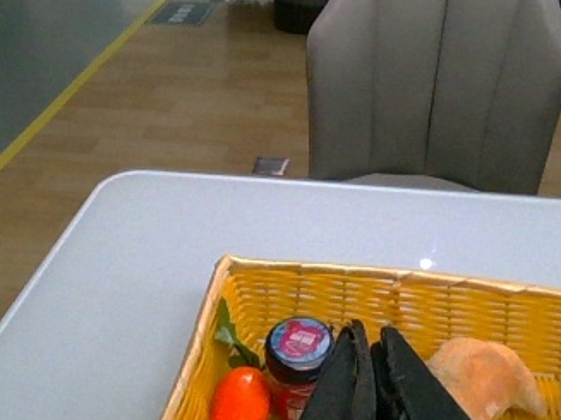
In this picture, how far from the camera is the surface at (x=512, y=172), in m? 1.121
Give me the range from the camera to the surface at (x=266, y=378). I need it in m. 0.466
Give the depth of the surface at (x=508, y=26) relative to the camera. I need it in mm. 1029
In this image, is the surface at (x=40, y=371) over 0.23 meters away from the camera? yes
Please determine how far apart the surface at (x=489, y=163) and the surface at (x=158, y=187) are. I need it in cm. 59.9
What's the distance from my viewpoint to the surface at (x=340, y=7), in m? 1.063
